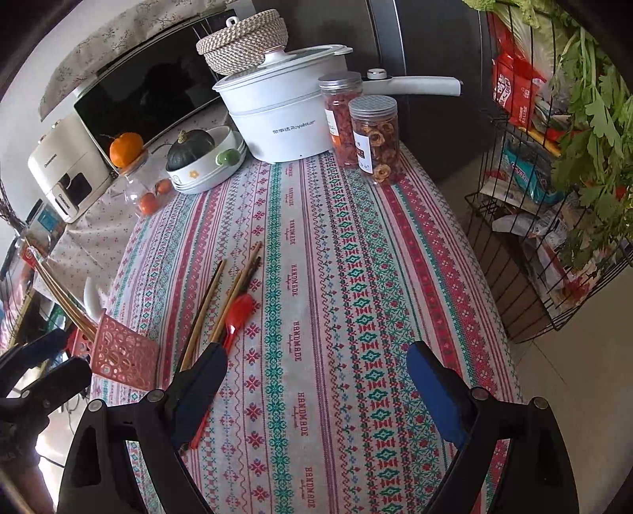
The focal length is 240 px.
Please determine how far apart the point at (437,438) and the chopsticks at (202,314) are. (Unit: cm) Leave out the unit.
27.6
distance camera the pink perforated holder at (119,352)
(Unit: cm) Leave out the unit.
19.4
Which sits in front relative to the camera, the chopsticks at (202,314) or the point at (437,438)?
point at (437,438)
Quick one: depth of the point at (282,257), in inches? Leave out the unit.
11.3
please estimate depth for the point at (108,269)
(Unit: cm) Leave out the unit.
56.6
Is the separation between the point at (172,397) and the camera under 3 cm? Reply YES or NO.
NO
